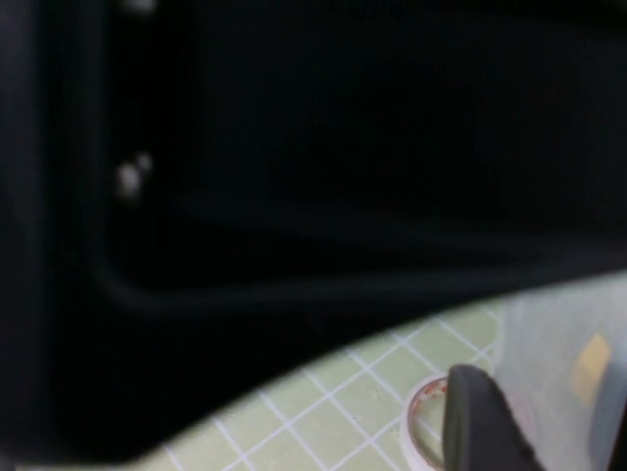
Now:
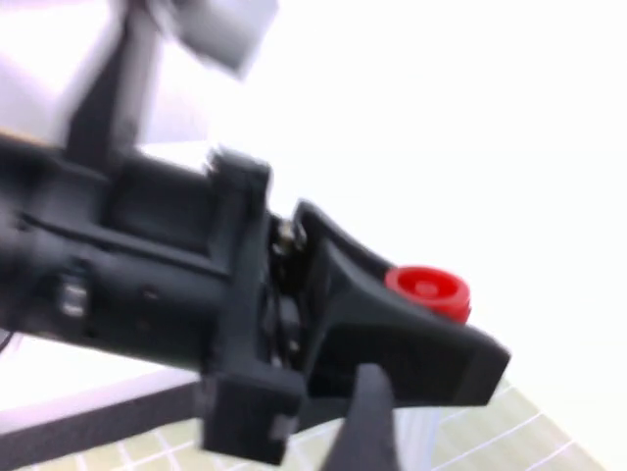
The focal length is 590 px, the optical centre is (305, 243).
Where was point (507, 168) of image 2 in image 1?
out of view
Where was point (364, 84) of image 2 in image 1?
out of view
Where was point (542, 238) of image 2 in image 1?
out of view
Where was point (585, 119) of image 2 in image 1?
out of view
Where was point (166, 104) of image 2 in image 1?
out of view
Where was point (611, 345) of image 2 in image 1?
out of view
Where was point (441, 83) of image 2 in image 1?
out of view
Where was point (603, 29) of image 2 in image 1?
out of view
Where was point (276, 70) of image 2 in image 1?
out of view
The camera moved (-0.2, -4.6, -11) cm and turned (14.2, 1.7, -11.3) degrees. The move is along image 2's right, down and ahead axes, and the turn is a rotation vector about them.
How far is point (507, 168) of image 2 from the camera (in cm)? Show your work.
In image 1: out of view, so can't triangulate
Depth by eye ≈ 72.4 cm
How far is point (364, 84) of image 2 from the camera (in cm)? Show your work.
In image 1: out of view, so can't triangulate
Depth by eye ≈ 87.1 cm
